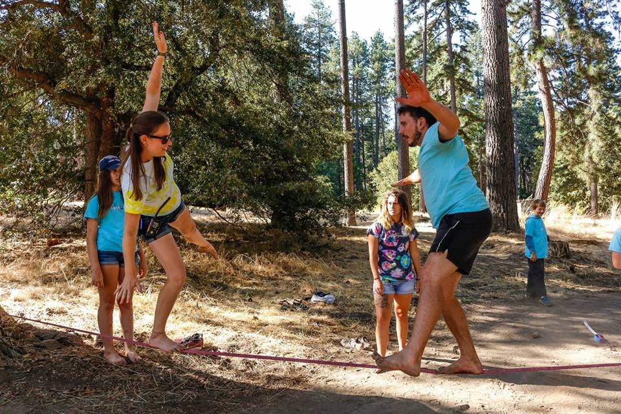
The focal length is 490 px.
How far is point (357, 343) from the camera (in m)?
5.14
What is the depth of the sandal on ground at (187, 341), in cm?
434.8
